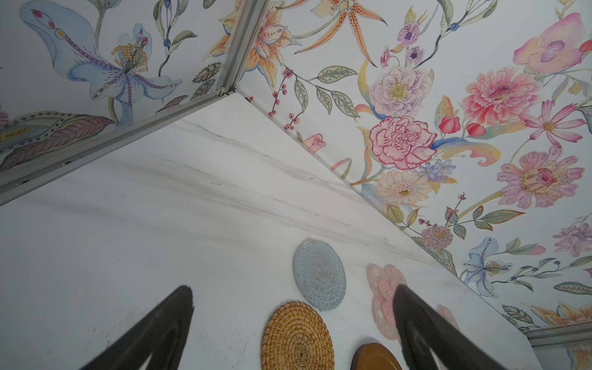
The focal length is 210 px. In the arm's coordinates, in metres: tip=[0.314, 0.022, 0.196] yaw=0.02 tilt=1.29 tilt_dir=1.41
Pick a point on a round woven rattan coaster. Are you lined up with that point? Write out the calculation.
Round woven rattan coaster: at (298, 336)
Where the gripper would land if lowered straight down: (192, 355)
Error right in the image: about 0.124 m
Error up in the image: about 0.024 m
Image right, in the arm's axes = (cos(yaw), sin(yaw)) = (cos(0.02), sin(0.02)) = (1.000, 0.020)
Image up, in the arm's axes = (-sin(yaw), cos(yaw)) = (-0.020, 1.000)
Move = error right * image right + error up * image up = 0.124 * (1.000, 0.020) + 0.024 * (-0.020, 1.000) = (0.124, 0.026) m
Goal = tip + move = (0.314, 0.022) + (0.124, 0.026) = (0.438, 0.048) m
Distance to move = sqrt(0.124^2 + 0.026^2) = 0.127 m
Lined up (within 0.02 m)? 0.127 >= 0.02, so no
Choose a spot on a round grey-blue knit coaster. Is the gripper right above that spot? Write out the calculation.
Round grey-blue knit coaster: at (319, 273)
Where the gripper would land if lowered straight down: (192, 355)
Error right in the image: about 0.169 m
Error up in the image: about 0.108 m
Image right, in the arm's axes = (cos(yaw), sin(yaw)) = (cos(0.02), sin(0.02)) = (1.000, 0.020)
Image up, in the arm's axes = (-sin(yaw), cos(yaw)) = (-0.020, 1.000)
Move = error right * image right + error up * image up = 0.169 * (1.000, 0.020) + 0.108 * (-0.020, 1.000) = (0.167, 0.111) m
Goal = tip + move = (0.314, 0.022) + (0.167, 0.111) = (0.481, 0.133) m
Distance to move = sqrt(0.167^2 + 0.111^2) = 0.201 m
Lined up (within 0.02 m)? 0.201 >= 0.02, so no
